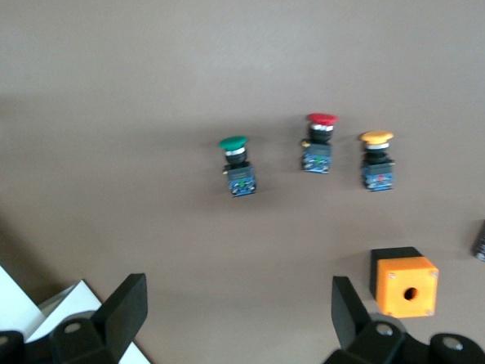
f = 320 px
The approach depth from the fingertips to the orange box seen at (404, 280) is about 26.2 centimetres.
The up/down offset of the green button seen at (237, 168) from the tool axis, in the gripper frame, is 2.8 centimetres up.
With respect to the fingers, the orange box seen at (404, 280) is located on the right.
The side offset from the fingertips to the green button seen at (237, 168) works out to 2.2 centimetres to the left.
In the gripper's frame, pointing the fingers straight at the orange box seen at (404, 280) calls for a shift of 21.2 centimetres to the right and 12.9 centimetres down.
